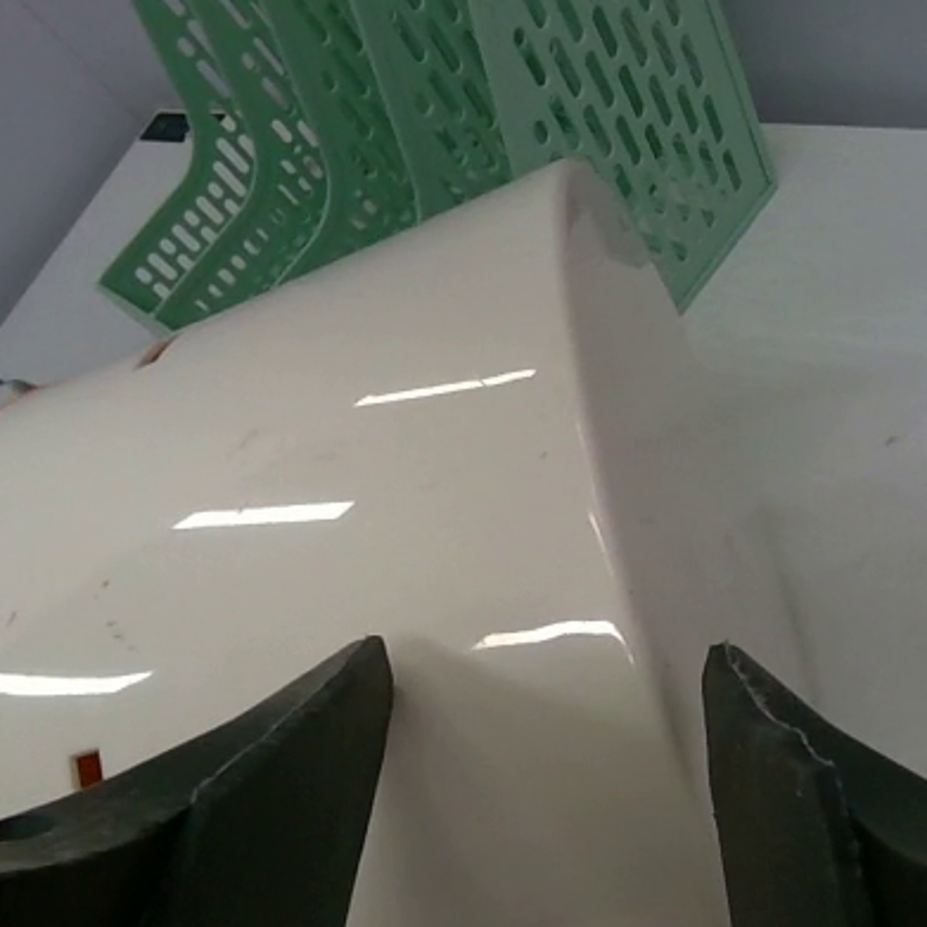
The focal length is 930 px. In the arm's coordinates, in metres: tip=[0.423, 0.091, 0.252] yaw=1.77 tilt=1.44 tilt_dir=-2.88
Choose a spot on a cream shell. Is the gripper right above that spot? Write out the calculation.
Cream shell: pixel (420, 527)
Going straight down, the gripper lands at: (547, 667)
Gap right in the picture ≈ -0.013 m
Gap up in the picture ≈ 0.019 m
Picture right, in the arm's axes = (cos(yaw), sin(yaw)) = (cos(1.77), sin(1.77)) = (-0.198, 0.980)
Picture up, in the arm's axes = (-sin(yaw), cos(yaw)) = (-0.980, -0.198)
Move = gap right × picture right + gap up × picture up = -0.013 × (-0.198, 0.980) + 0.019 × (-0.980, -0.198) = (-0.016, -0.017) m
Goal = tip + move = (0.423, 0.091) + (-0.016, -0.017) = (0.407, 0.074) m
Length of the move = √((-0.016)² + (-0.017)²) = 0.023 m
Lined up (within 0.02 m)? 0.023 ≥ 0.02, so no
